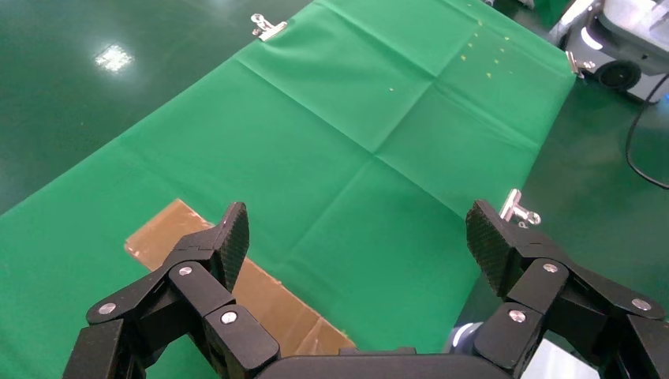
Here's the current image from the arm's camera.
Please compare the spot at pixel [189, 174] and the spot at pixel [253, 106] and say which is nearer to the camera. spot at pixel [189, 174]
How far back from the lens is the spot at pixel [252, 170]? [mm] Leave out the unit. 578
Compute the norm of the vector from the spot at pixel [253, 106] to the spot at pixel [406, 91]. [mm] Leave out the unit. 324
